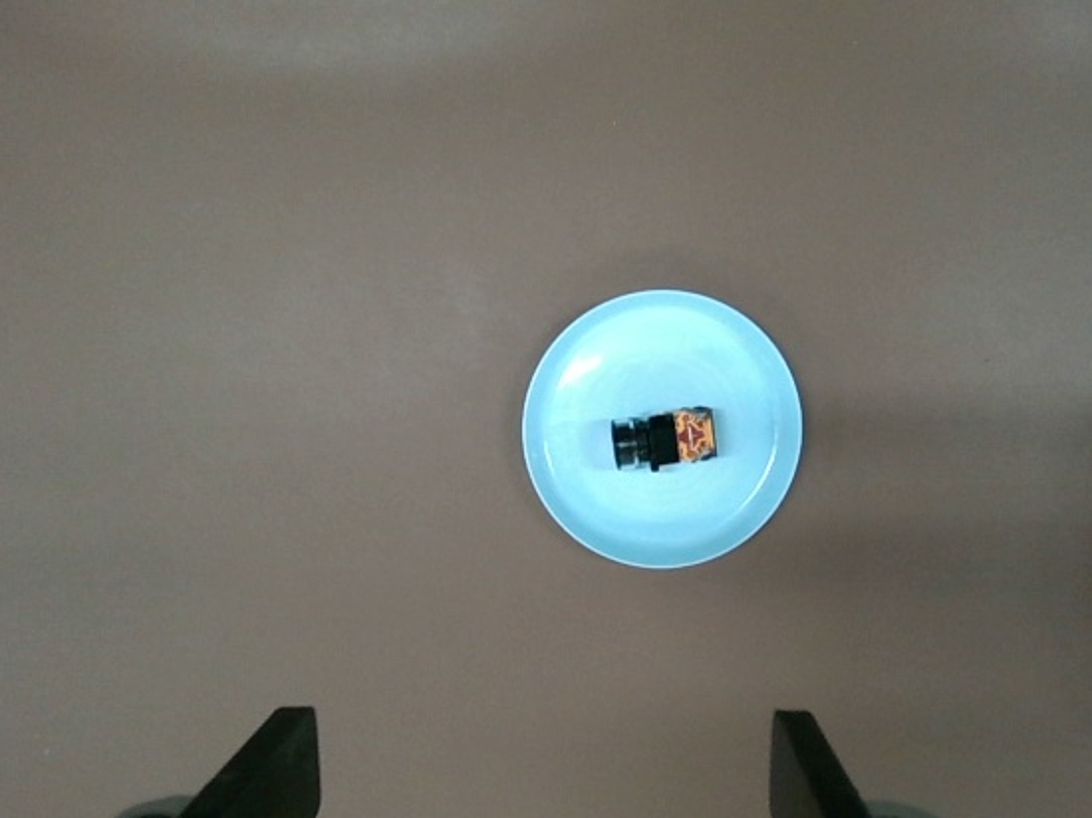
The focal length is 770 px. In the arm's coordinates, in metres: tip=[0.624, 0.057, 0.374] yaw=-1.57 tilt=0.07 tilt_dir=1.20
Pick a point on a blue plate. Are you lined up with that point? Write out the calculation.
Blue plate: pixel (652, 352)
Where the gripper would land: (613, 515)
Error right in the picture ≈ 0.028 m
Error up in the picture ≈ 0.112 m
Picture right, in the arm's axes = (cos(yaw), sin(yaw)) = (cos(-1.57), sin(-1.57)) = (0.001, -1.000)
Picture up, in the arm's axes = (-sin(yaw), cos(yaw)) = (1.000, 0.001)
Move = error right × picture right + error up × picture up = 0.028 × (0.001, -1.000) + 0.112 × (1.000, 0.001) = (0.112, -0.028) m
Goal = tip + move = (0.624, 0.057) + (0.112, -0.028) = (0.736, 0.029) m
Distance to move = √(0.112² + (-0.028)²) = 0.115 m
Lined up (within 0.02 m)? 0.115 ≥ 0.02, so no
